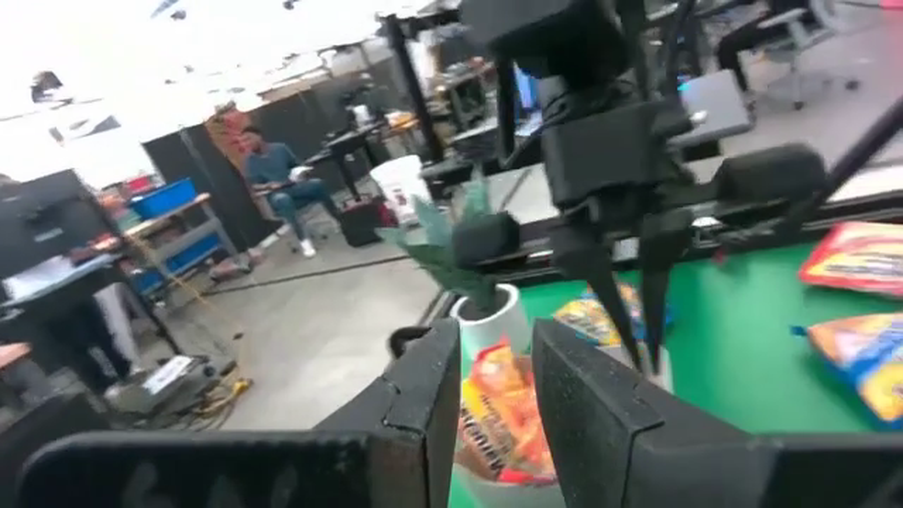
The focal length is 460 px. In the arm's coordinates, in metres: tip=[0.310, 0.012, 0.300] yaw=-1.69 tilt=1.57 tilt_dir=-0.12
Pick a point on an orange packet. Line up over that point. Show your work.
Orange packet: at (494, 425)
Where the gripper would land: below the picture
Gap right in the picture: about -0.051 m
Gap up in the picture: about 0.235 m
Picture right, in the arm's axes = (cos(yaw), sin(yaw)) = (cos(-1.69), sin(-1.69)) = (-0.119, -0.993)
Picture up, in the arm's axes = (-sin(yaw), cos(yaw)) = (0.993, -0.119)
Move = gap right * picture right + gap up * picture up = -0.051 * (-0.119, -0.993) + 0.235 * (0.993, -0.119) = (0.239, 0.023) m
Goal = tip + move = (0.310, 0.012) + (0.239, 0.023) = (0.549, 0.035) m
Length of the move = sqrt(0.239^2 + 0.023^2) = 0.240 m
Lined up to begin with (within 0.02 m)? 0.240 >= 0.02, so no
